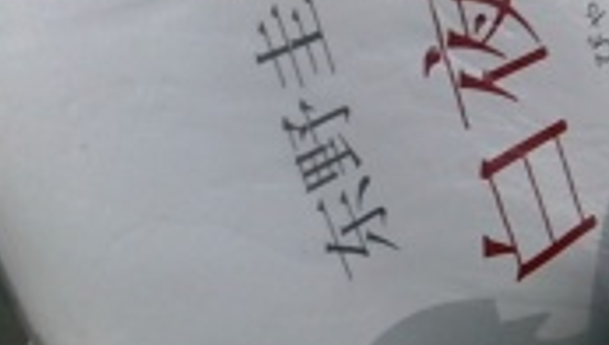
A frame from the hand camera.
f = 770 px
i need the depth for the spot at (325, 195)
Tell me briefly. Estimated at 72 millimeters.
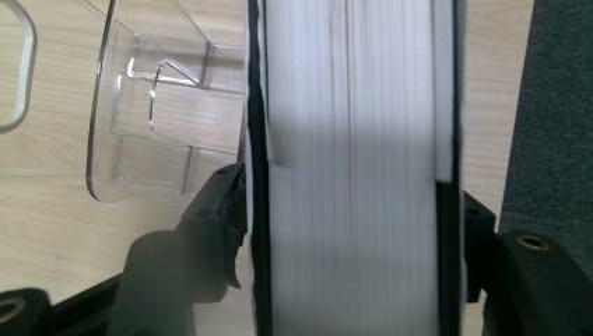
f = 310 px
i need the depth for the spot at (403, 193)
Tell me briefly. Estimated at 63 millimeters.
